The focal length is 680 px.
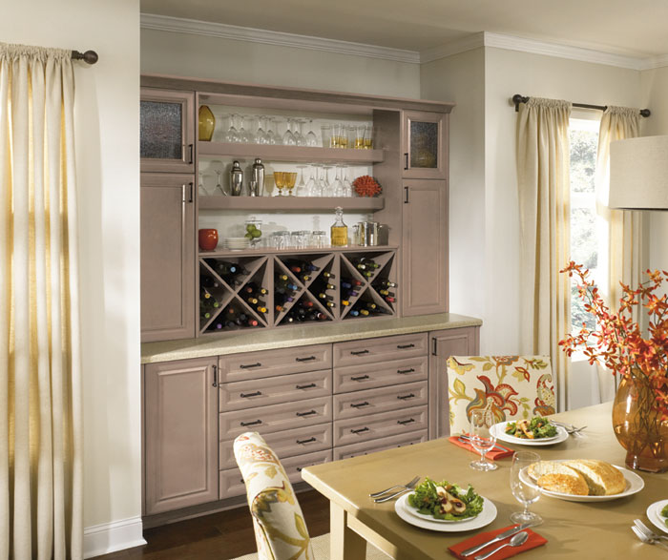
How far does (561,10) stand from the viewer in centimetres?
378

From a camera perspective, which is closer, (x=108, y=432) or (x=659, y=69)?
(x=108, y=432)

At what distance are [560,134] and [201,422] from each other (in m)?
2.95

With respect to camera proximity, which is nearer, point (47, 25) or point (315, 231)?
point (47, 25)

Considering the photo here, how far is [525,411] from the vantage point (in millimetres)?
2820

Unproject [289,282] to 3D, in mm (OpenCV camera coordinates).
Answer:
(-263, 17, 4059)

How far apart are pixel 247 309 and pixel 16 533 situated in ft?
5.28

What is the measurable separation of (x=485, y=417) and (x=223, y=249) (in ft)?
7.30

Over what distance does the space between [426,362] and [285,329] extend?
2.94 feet

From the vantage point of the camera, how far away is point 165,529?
340cm

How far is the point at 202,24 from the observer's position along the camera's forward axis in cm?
394

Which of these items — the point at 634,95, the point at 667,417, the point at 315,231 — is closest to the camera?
the point at 667,417

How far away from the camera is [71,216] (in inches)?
113

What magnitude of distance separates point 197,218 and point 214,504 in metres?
1.51

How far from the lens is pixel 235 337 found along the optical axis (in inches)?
148

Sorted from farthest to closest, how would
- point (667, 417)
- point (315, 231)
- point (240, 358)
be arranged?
point (315, 231)
point (240, 358)
point (667, 417)

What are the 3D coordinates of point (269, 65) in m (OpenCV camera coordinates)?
(-0.40, -1.32, 4.20)

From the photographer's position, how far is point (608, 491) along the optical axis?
188 centimetres

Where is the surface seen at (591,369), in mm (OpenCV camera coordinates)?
(1884, 657, 5016)

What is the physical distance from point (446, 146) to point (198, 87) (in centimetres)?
169

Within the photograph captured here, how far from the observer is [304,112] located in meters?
4.31

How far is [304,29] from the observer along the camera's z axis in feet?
13.4

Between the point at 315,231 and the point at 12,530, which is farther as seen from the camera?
the point at 315,231
